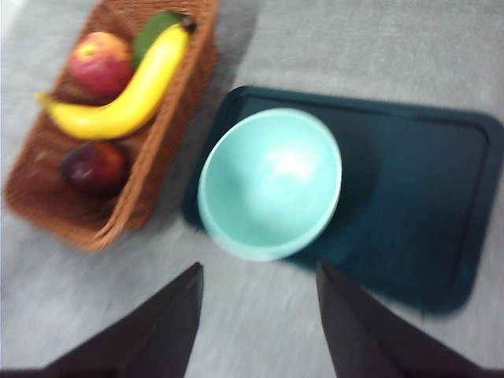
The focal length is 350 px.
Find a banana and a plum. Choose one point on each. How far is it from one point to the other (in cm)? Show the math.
Banana: pixel (114, 120), depth ≈ 38.9 cm
Plum: pixel (95, 168), depth ≈ 36.1 cm
Difference across the image ≈ 5.5 cm
Depth difference = 38.9 - 36.1 = 2.8 cm
Distance = sqrt(difference across the image^2 + depth difference^2) = sqrt(5.5^2 + 2.8^2) = 6.2 cm
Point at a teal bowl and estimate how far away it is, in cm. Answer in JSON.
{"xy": [268, 190], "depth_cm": 33.4}
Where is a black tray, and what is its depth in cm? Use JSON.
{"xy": [405, 232], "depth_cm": 28.4}
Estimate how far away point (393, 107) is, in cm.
31.7
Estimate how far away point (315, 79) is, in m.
0.363
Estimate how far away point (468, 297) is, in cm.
25.5
